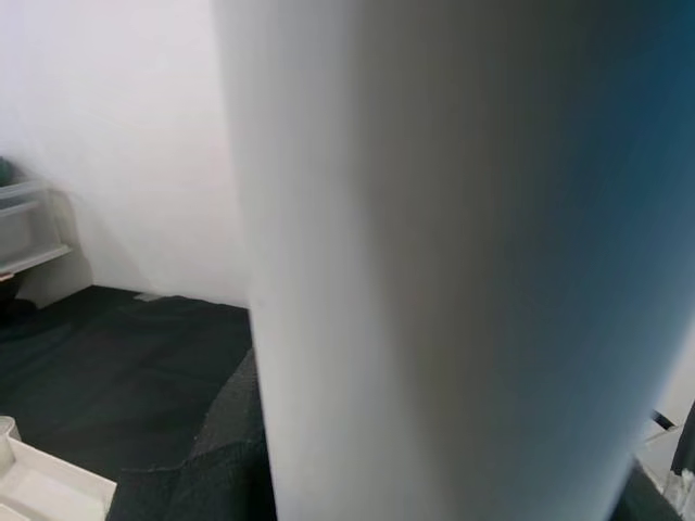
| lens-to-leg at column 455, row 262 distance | 8.1 cm. |
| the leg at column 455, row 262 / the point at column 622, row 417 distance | 5.2 cm. |
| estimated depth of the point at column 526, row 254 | 8.3 cm. |
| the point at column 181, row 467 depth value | 6.5 cm. |
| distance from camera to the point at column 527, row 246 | 8.3 cm. |
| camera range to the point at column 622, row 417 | 9.4 cm. |
